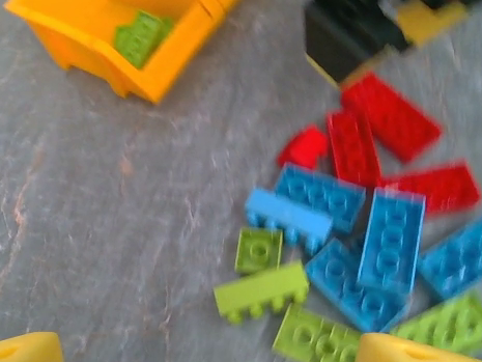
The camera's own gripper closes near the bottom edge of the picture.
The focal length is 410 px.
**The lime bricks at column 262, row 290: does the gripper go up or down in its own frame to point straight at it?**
down

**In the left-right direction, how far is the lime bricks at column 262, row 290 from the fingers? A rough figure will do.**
right by 0.04 m

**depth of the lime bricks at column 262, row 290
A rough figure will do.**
0.28 m

